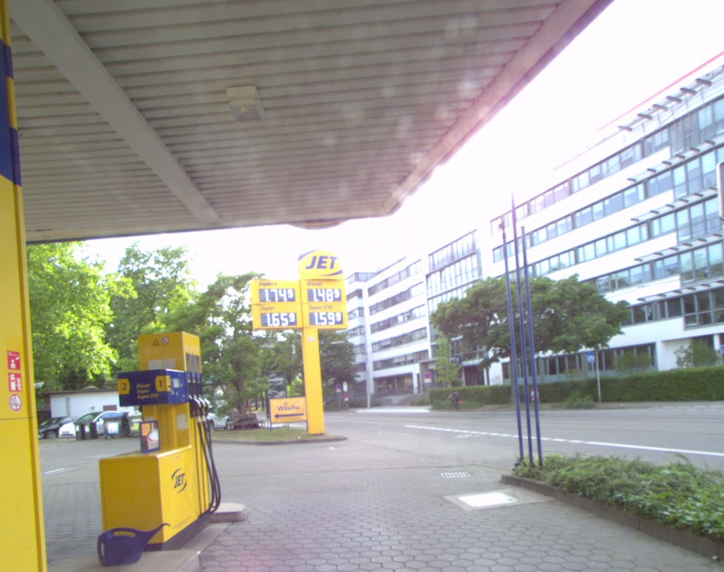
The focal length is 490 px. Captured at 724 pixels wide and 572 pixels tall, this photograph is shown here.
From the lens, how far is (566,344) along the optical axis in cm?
2980

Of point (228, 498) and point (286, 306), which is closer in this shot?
point (228, 498)

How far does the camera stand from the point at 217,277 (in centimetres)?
2749

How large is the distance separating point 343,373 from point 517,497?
57307 millimetres

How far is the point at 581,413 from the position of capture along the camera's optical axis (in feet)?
83.5

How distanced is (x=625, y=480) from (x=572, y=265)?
141 feet

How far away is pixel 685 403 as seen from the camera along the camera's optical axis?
26573mm

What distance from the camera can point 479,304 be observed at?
34.6 m

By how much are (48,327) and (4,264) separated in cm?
3716

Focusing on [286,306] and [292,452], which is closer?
[292,452]

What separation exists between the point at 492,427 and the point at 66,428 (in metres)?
23.8

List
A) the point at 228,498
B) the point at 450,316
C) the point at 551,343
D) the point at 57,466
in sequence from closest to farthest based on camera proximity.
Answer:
the point at 228,498 → the point at 57,466 → the point at 551,343 → the point at 450,316

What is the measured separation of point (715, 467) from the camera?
374 inches

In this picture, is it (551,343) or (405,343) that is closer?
(551,343)

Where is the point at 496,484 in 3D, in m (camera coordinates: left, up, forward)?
(-2.51, -3.64, 8.65)

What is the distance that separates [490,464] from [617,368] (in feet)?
103

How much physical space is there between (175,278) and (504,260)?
57.5 meters

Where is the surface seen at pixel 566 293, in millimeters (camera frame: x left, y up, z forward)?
(-12393, -616, 30878)

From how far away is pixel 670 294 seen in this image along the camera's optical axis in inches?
1470

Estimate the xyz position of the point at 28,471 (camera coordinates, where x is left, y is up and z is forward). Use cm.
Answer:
(191, -105, 264)

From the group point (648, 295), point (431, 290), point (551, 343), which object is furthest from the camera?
point (431, 290)

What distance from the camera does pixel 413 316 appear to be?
2799 inches

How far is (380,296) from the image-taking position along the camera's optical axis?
81061mm
